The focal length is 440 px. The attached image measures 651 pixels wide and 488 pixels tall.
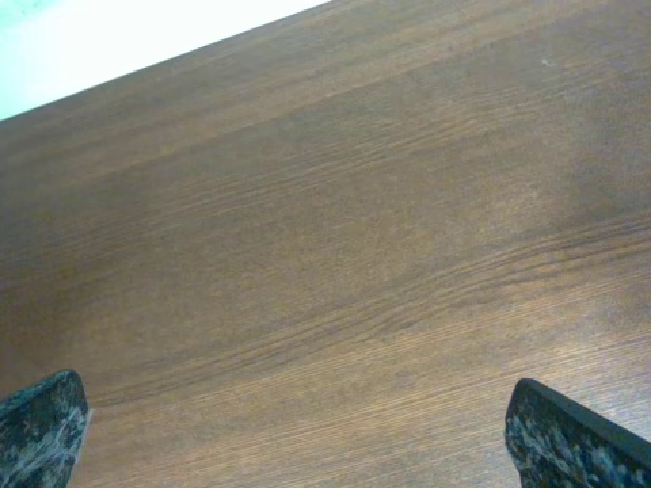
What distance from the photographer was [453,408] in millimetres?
377

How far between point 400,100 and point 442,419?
0.333 meters

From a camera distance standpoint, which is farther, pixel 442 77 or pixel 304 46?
pixel 304 46

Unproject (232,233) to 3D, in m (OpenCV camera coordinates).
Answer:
(-0.100, -0.011, 0.468)

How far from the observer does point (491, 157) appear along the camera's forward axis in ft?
1.498

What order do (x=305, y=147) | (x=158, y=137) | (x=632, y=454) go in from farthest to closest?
(x=158, y=137)
(x=305, y=147)
(x=632, y=454)

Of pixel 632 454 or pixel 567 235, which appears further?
pixel 567 235

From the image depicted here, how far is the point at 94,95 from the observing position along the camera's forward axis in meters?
0.572

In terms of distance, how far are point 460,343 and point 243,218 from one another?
0.250 m

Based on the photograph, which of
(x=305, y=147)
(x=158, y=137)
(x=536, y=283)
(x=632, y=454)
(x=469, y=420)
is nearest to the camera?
(x=632, y=454)

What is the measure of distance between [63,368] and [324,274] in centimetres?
28.8

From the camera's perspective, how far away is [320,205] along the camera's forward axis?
465mm

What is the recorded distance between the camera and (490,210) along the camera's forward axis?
43.6 cm

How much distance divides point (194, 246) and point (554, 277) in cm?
35.4

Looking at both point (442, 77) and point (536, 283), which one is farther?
point (442, 77)

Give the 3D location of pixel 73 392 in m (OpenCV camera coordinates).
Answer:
(-0.052, 0.031, 0.088)

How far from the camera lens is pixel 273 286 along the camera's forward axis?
1.443ft

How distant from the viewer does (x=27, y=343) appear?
1.494 ft

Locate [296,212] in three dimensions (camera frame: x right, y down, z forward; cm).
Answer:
(-3.1, -3.4, 46.6)

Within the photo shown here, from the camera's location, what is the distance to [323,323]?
42.0cm

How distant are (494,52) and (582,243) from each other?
238mm

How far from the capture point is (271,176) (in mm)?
487

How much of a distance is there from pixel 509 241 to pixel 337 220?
0.166 meters
